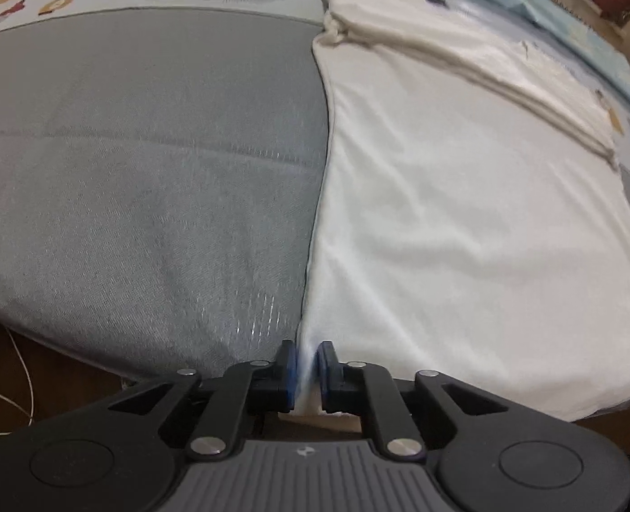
- How far away from the viewer does point (332, 241) sit, in inches? Round it. Answer in JSON.
- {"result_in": 8}
- Could you work out the distance between point (332, 241) and point (432, 291), in inches? Round it. Answer in JSON.
- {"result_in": 3}
- How far is point (339, 162) away from point (543, 297), in inches? Round it. Answer in JSON.
- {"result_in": 8}
